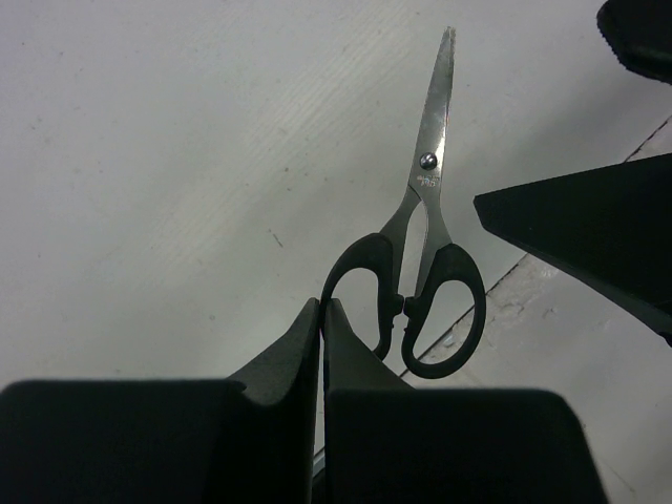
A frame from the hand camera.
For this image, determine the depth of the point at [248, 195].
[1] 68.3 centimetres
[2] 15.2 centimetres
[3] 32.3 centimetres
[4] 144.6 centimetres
[3] 32.3 centimetres
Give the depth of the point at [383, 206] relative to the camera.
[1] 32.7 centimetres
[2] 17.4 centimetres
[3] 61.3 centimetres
[1] 32.7 centimetres
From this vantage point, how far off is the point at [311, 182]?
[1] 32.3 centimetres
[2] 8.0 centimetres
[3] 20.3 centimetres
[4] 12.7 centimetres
[1] 32.3 centimetres
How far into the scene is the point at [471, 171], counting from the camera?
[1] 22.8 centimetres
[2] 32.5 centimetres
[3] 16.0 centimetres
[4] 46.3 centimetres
[2] 32.5 centimetres
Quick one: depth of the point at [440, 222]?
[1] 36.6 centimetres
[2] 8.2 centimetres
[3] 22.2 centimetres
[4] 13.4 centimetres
[4] 13.4 centimetres
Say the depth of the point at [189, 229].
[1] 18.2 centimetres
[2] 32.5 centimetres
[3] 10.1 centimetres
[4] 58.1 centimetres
[2] 32.5 centimetres
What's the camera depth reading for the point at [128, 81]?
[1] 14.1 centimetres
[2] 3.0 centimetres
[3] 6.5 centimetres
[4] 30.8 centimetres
[4] 30.8 centimetres
